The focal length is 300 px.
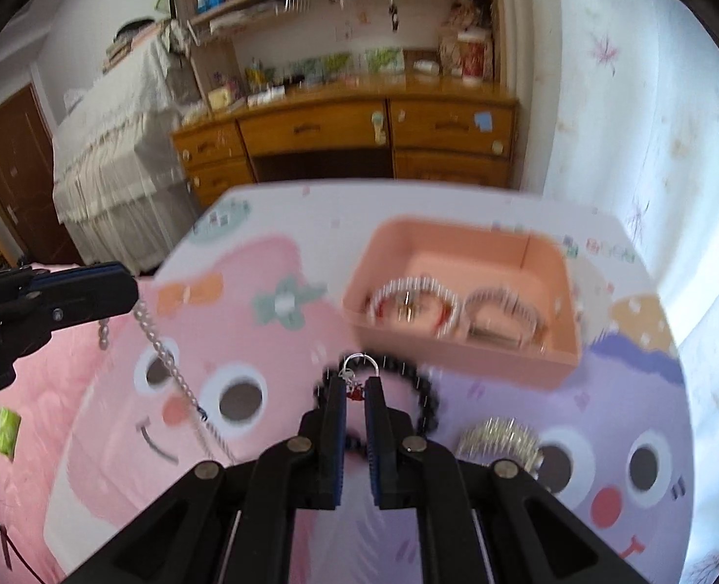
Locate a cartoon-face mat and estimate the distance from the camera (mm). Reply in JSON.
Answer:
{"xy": [236, 396], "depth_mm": 227}

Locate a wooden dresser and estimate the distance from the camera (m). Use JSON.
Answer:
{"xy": [348, 137], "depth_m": 0.789}

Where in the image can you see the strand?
[165,357]

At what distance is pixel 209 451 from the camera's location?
0.19m

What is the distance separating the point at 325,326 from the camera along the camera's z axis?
26.5 centimetres

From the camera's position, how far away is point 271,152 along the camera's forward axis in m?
0.89

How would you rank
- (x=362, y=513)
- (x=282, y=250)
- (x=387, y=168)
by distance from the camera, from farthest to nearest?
(x=387, y=168) → (x=282, y=250) → (x=362, y=513)

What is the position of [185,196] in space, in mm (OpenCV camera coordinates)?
(-770, -436, 1129)

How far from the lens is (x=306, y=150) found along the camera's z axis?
0.86 m

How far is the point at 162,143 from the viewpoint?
3.098 ft

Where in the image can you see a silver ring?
(360, 362)

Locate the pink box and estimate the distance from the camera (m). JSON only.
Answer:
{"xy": [461, 357], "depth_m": 0.199}

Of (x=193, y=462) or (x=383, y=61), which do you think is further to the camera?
(x=383, y=61)

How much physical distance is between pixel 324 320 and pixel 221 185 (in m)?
1.02

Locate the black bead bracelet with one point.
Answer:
(424,394)

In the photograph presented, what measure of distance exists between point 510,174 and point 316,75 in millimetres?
962

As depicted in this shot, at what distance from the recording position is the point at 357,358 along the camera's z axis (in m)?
0.23

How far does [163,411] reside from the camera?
22.1cm

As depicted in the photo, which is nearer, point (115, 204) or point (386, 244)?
point (386, 244)

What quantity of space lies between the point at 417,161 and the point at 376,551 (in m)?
0.87

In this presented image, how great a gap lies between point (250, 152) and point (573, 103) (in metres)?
0.94

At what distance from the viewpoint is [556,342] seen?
203 mm

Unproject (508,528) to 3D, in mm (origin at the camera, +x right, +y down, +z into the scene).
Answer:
(34, 52, 44)
